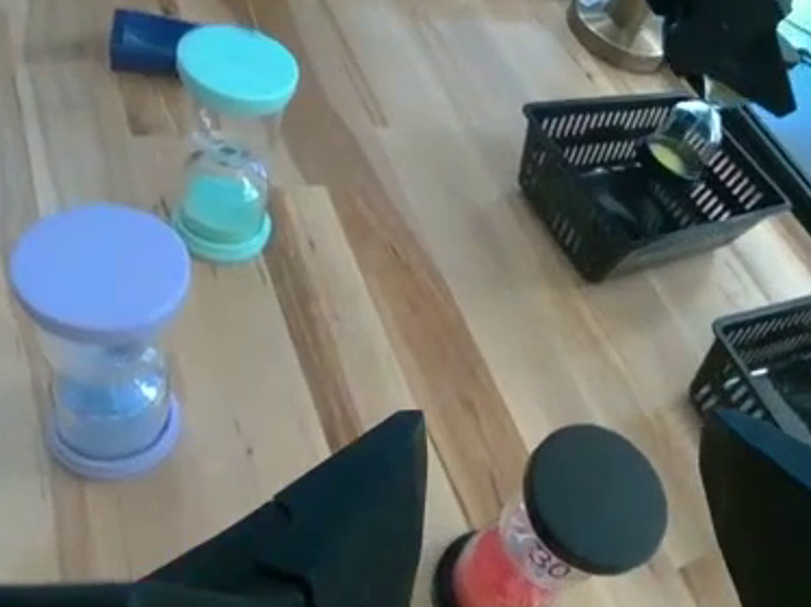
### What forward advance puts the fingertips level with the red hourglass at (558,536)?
I'd say 67 millimeters.

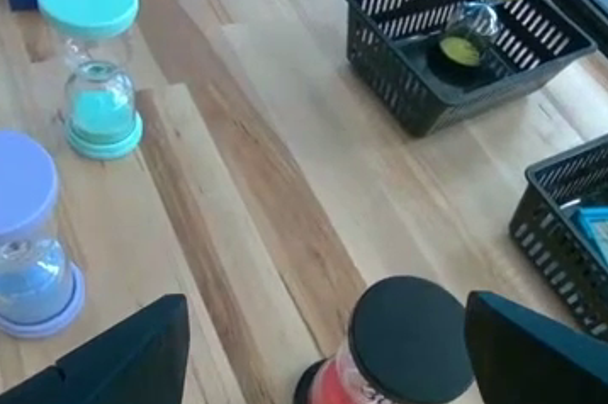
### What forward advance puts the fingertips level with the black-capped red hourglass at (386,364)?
I'd say 56 millimeters.

